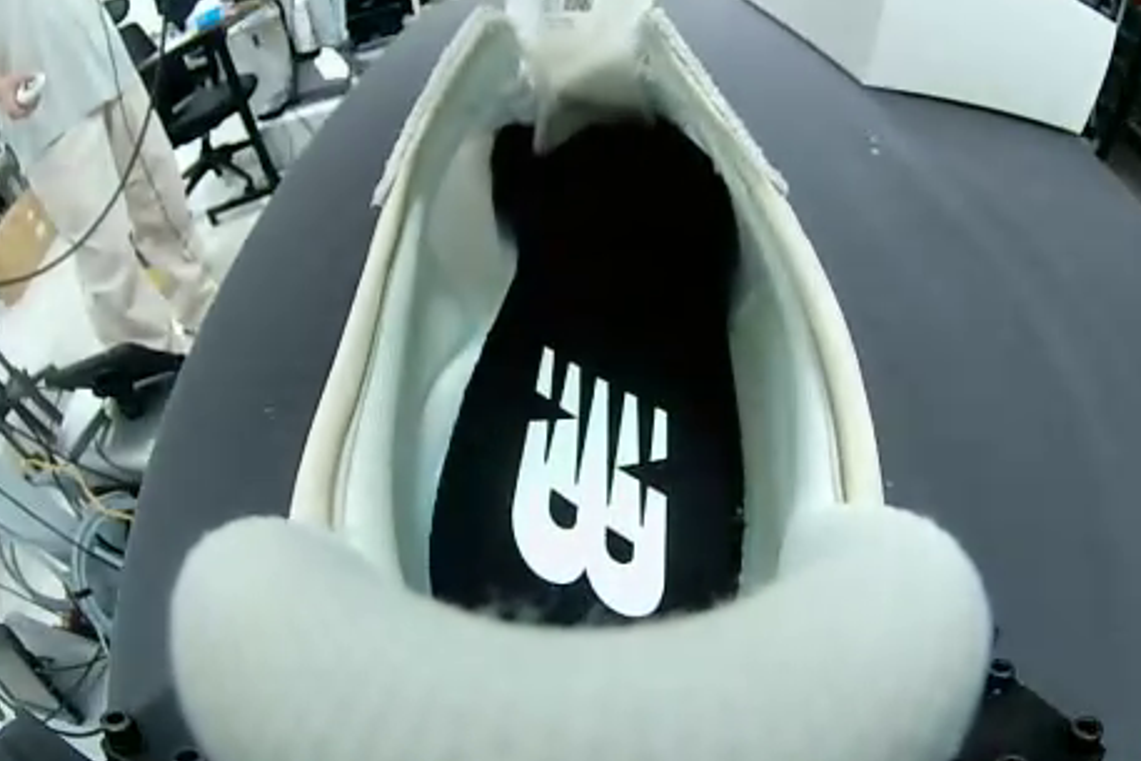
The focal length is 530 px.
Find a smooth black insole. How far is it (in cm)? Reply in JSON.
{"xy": [590, 487], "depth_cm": 10.0}
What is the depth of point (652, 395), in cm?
11.4
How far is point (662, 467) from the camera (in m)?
0.103
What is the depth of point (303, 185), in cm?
24.9
